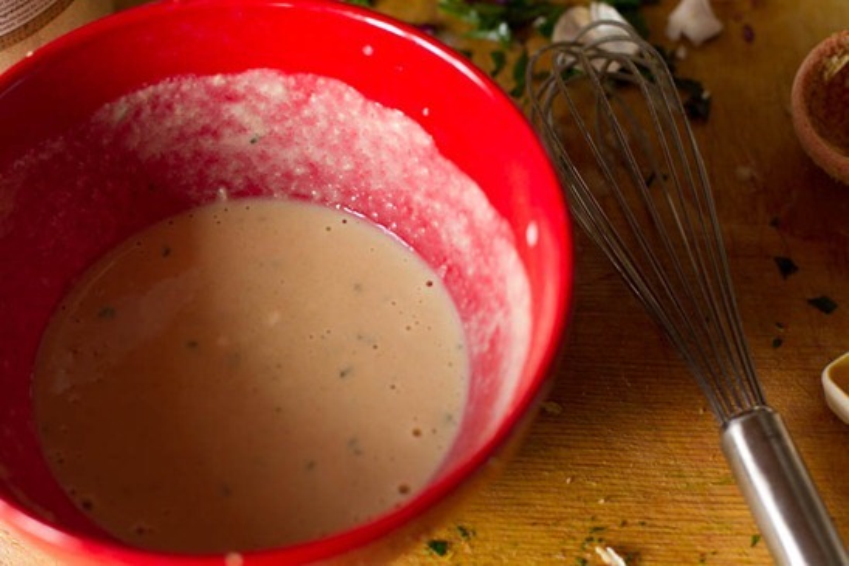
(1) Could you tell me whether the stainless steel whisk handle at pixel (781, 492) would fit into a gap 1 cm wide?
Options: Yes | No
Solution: No
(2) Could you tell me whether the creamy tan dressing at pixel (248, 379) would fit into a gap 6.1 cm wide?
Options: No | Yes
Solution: No
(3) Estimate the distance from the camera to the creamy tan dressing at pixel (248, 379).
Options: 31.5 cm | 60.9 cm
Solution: 60.9 cm
